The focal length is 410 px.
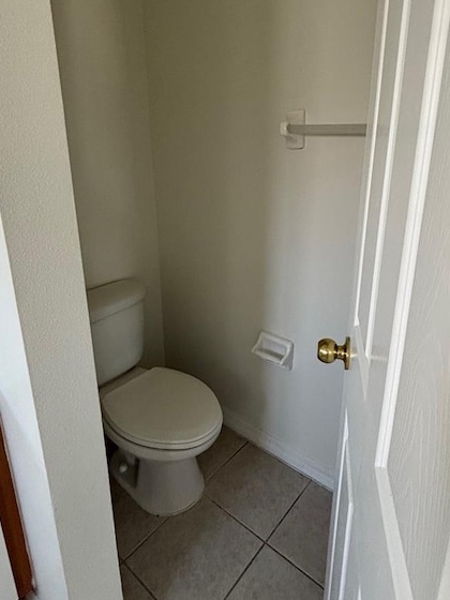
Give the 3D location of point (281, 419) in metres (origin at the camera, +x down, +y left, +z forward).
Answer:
(0.51, -0.25, 1.83)

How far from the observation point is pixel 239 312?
1.79 metres

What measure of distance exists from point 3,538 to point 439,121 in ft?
4.64

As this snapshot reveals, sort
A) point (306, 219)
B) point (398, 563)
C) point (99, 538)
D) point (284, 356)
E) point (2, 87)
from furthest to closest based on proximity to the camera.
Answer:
point (284, 356), point (306, 219), point (99, 538), point (2, 87), point (398, 563)

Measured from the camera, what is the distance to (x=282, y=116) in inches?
53.1

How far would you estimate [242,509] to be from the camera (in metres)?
1.69

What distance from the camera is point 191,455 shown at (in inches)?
58.3

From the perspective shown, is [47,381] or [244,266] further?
[244,266]

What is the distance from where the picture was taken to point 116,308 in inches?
65.3

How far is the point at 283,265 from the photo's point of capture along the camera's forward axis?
1555mm

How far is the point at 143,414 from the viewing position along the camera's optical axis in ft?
5.19

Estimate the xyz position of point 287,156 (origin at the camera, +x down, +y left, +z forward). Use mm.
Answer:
(-513, -225, 1382)

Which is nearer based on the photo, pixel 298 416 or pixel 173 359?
pixel 298 416

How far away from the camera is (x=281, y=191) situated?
145cm

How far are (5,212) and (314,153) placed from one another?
96 cm

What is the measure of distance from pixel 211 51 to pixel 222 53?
2.1 inches

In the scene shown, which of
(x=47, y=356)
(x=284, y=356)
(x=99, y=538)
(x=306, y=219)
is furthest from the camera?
(x=284, y=356)

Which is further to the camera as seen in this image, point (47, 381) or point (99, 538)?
point (99, 538)

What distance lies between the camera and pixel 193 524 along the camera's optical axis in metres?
1.65

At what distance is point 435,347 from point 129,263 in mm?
1670

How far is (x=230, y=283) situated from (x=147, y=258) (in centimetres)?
44

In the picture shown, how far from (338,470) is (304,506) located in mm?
702

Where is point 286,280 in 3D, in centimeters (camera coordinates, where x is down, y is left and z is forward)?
(-8, -24, 157)
